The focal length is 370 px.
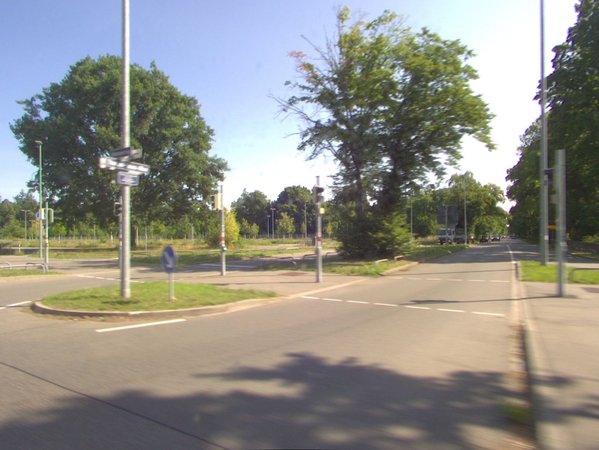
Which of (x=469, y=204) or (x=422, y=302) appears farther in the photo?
(x=469, y=204)

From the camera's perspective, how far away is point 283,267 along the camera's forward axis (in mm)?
17266

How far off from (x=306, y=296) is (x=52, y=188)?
109ft

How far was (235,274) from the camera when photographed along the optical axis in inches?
586

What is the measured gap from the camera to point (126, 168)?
823 centimetres

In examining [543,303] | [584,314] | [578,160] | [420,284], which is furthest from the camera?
[578,160]

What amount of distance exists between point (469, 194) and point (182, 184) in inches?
2299

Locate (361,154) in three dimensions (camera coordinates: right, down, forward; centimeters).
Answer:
(388, -418, 2303)

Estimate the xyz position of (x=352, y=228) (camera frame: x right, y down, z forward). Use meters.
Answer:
(2.95, 0.19, 20.49)

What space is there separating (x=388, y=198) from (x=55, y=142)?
3021cm

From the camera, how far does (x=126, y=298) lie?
8032 millimetres

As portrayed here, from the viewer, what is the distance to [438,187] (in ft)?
77.8

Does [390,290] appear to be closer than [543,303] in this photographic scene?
No

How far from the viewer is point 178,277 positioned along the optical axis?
13936mm

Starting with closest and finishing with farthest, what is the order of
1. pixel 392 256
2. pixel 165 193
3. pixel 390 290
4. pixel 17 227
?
pixel 390 290
pixel 392 256
pixel 165 193
pixel 17 227

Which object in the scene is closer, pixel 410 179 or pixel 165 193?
pixel 410 179

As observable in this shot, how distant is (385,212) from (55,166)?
30.1m

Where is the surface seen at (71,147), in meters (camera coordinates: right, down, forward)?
(-20.79, -6.83, 33.26)

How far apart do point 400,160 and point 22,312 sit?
64.7ft

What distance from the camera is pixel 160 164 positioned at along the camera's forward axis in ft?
148

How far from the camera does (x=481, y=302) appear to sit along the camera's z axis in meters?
8.63

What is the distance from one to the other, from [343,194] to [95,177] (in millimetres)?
23749

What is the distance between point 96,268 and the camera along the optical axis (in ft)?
56.6
